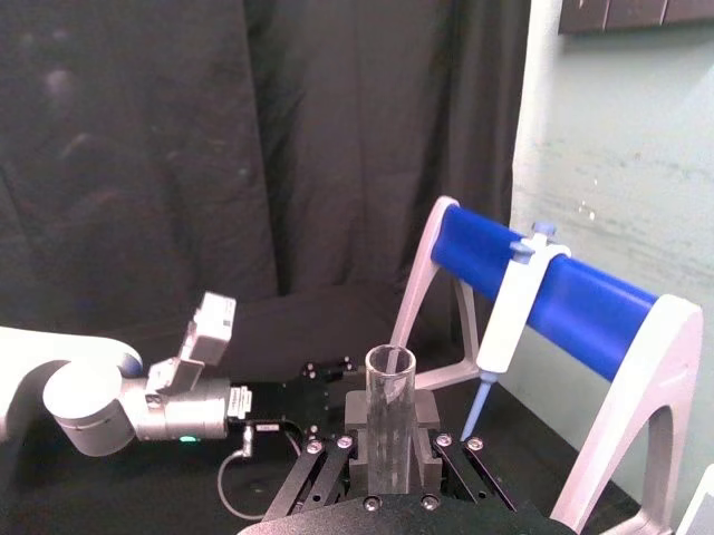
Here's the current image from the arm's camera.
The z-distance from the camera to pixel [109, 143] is 66.1 cm.
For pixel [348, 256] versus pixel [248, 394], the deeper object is pixel [348, 256].
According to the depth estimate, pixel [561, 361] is 90.9 cm from the camera.
